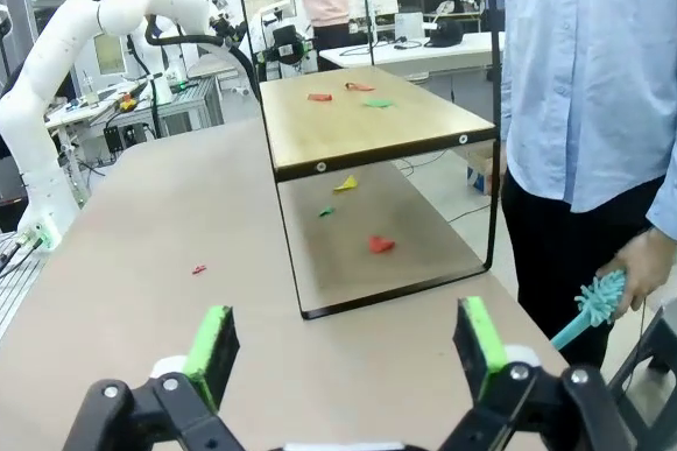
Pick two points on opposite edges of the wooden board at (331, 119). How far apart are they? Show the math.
Real size: about 20.1 cm
Opposite edges: (268, 131), (445, 99)
Size in the image = sqrt((445 - 268)^2 + (131 - 99)^2) = 180 px
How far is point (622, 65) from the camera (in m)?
0.426
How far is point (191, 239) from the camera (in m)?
0.578
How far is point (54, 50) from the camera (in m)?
0.782
